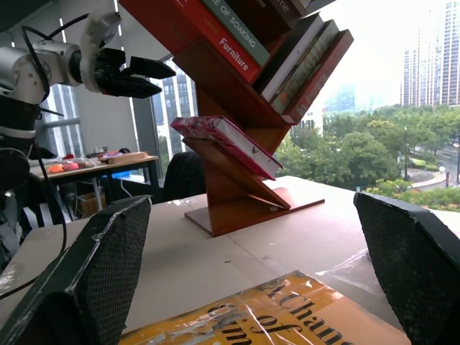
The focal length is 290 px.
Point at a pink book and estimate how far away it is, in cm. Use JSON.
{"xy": [226, 140], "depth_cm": 45.2}
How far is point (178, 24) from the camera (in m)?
0.42
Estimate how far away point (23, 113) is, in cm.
39.5
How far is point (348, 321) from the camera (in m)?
0.24
